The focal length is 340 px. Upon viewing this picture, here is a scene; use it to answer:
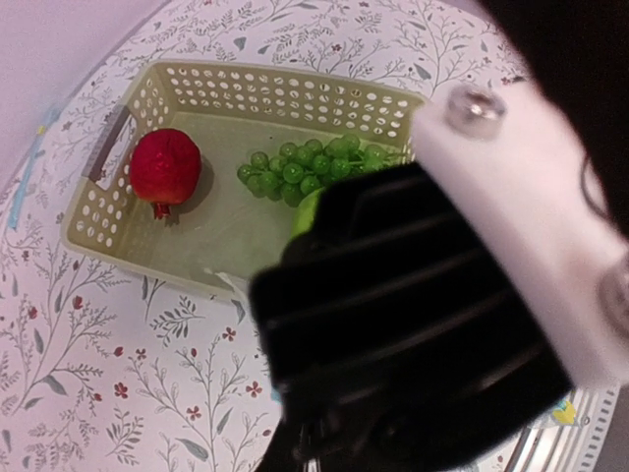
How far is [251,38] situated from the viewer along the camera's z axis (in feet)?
1.354

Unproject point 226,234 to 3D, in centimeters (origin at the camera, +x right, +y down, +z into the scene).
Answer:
(-8.2, 0.3, 31.7)

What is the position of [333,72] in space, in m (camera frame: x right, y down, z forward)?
(0.028, -0.200, 0.389)

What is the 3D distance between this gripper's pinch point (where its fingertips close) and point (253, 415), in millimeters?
210

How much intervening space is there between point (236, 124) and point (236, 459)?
0.345 metres

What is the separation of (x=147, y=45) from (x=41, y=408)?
0.509 m

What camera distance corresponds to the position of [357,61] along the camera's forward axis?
397 millimetres

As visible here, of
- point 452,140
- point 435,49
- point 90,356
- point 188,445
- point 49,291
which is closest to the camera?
point 452,140

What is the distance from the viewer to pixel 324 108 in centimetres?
32.1

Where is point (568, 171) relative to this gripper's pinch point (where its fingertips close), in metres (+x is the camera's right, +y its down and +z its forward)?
(0.028, -0.058, -0.065)

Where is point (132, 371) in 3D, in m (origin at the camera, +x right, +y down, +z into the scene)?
(-0.173, 0.135, 0.273)

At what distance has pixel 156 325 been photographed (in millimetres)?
289

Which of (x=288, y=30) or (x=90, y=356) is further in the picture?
(x=288, y=30)

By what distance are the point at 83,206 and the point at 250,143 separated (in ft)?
0.605

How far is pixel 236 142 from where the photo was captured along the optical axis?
1.152 feet

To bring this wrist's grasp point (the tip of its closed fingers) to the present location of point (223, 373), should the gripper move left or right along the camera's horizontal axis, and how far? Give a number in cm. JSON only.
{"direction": "left", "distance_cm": 7.9}

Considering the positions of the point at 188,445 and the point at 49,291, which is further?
the point at 49,291

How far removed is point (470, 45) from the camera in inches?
16.50

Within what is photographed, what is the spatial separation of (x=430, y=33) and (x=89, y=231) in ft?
1.674

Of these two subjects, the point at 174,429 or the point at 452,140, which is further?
the point at 174,429

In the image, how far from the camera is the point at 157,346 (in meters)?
0.282

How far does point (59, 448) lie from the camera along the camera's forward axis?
238mm

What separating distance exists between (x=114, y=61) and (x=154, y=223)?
30.4 cm

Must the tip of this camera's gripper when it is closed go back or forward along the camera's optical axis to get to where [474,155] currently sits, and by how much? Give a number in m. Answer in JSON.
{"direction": "back", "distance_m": 0.063}

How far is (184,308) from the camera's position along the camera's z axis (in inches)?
11.61

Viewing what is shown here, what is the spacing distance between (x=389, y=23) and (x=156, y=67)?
0.340 metres

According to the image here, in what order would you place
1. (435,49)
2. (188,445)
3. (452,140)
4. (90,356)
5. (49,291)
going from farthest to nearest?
(435,49), (49,291), (90,356), (188,445), (452,140)
